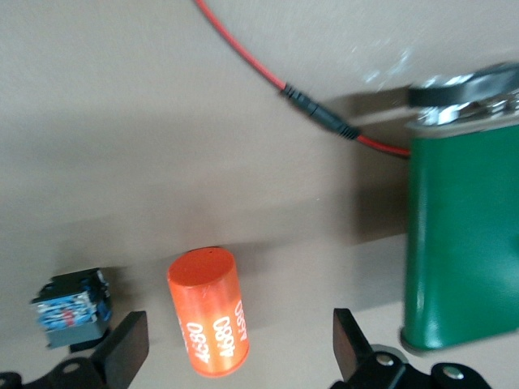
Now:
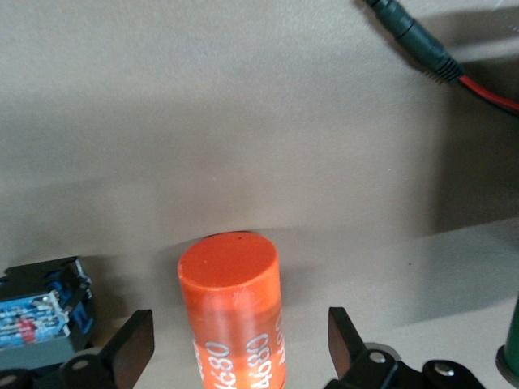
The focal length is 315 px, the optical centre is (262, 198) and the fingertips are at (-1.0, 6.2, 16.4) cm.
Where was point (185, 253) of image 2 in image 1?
[172, 263]
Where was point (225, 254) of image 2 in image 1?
[199, 264]
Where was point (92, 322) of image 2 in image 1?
[110, 313]
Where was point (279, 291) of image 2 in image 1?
[237, 287]
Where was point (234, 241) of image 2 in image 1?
[206, 254]
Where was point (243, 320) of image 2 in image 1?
[211, 307]
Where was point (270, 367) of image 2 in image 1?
[233, 341]
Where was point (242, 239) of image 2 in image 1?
[212, 253]
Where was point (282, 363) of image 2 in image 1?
[244, 339]
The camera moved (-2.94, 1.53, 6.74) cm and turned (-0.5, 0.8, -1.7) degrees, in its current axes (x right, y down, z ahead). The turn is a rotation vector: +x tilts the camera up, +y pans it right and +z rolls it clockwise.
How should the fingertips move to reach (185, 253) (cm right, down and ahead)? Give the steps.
Same point in image 1: (172, 263)
Lens distortion: small
Corrected for the turn = (172, 263) rotated by (0.5, -0.8, 1.7) degrees = (166, 258)
Disparity in x = 166 - 185 = -19 px
Pixels from centre = 166 - 262 = -96 px
Depth = (focal length * move right - pixels from centre * move ahead) / disparity = (315 * (-2.94) - (-96) * 6.74) / (-19) = (-926.1 - (-647.04)) / (-19) = -279.06 / (-19) = 14.7 cm
Right of the camera = (x - centre x) * depth / focal length = (185 - 262) * 14.7 / 315 = -3.6 cm
Down from the camera = (y - centre y) * depth / focal length = (253 - 198) * 14.7 / 315 = 2.6 cm
From the fingertips = (right, down, depth) - fingertips = (-3.6, 2.6, 14.7) - (-1.0, 6.2, 16.4) = (-2.6, -3.6, -1.7) cm
Between the fingers? no
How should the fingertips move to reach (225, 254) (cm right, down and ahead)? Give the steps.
Same point in image 1: (199, 264)
Lens distortion: small
Corrected for the turn = (199, 264) rotated by (0.5, -0.8, 1.7) degrees = (193, 259)
Disparity in x = 193 - 225 = -32 px
Pixels from centre = 193 - 262 = -69 px
Depth = (focal length * move right - pixels from centre * move ahead) / disparity = (315 * (-2.94) - (-69) * 6.74) / (-32) = (-926.1 - (-465.06)) / (-32) = -461.04 / (-32) = 14.4 cm
Right of the camera = (x - centre x) * depth / focal length = (225 - 262) * 14.4 / 315 = -1.7 cm
Down from the camera = (y - centre y) * depth / focal length = (254 - 198) * 14.4 / 315 = 2.6 cm
From the fingertips = (right, down, depth) - fingertips = (-1.7, 2.6, 14.4) - (-1.0, 6.2, 16.4) = (-0.7, -3.6, -2.0) cm
Between the fingers? no
